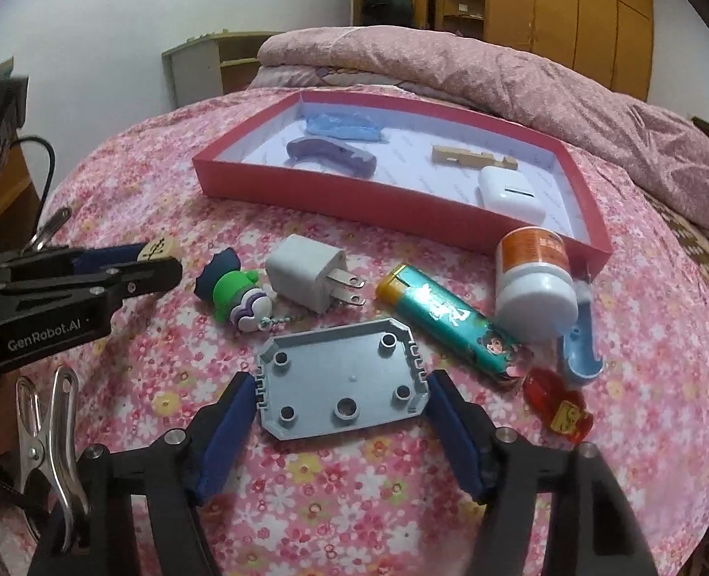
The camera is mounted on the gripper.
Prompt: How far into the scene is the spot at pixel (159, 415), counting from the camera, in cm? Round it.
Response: 11 centimeters.

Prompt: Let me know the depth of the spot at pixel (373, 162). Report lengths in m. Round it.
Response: 0.20 meters.

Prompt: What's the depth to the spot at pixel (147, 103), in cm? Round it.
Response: 105 centimeters.

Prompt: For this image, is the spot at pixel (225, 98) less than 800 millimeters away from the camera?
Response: Yes.

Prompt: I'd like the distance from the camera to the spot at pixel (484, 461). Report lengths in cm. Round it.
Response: 7 centimeters.

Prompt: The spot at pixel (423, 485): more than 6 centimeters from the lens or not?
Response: Yes.

